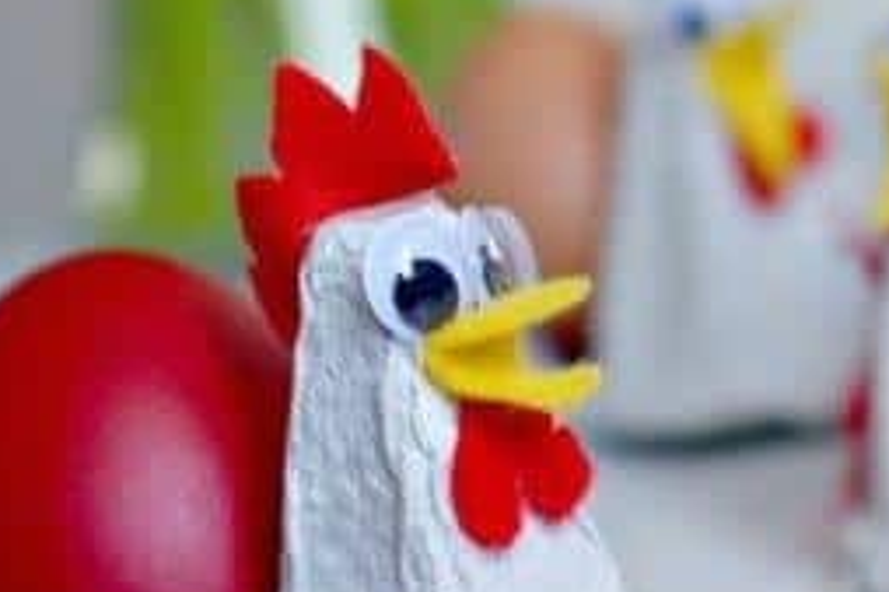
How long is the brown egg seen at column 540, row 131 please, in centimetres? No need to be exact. 5 cm
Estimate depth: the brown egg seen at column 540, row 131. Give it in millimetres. 793 mm
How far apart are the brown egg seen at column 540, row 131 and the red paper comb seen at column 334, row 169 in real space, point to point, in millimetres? 218 mm
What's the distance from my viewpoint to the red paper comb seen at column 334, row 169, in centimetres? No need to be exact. 58 cm
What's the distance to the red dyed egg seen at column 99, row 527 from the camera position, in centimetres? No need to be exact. 57 cm
